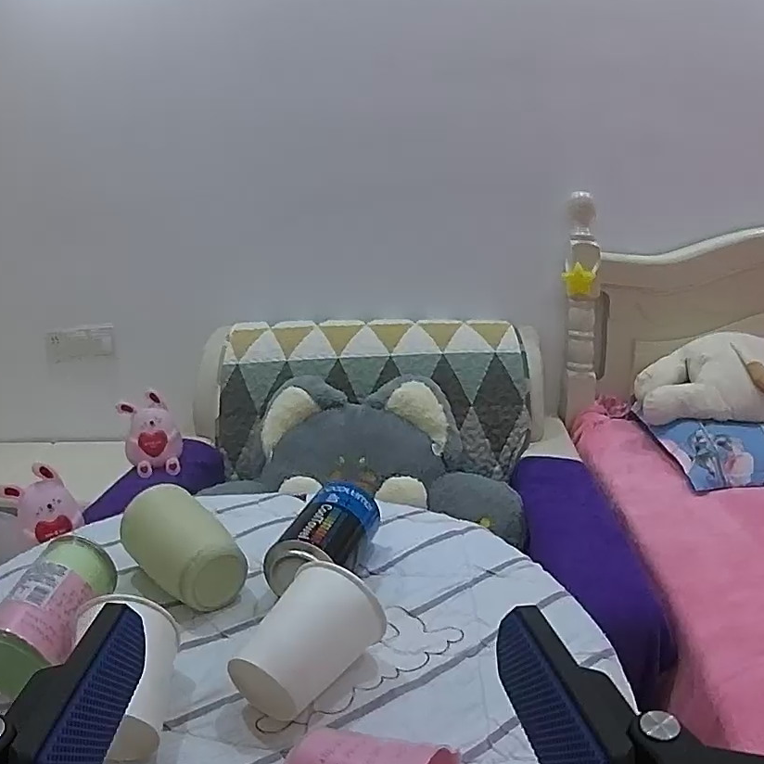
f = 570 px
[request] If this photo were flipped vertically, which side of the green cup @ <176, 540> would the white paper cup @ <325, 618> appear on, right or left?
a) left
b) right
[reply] b) right
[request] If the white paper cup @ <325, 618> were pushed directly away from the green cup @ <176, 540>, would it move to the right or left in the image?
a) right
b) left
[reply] a) right
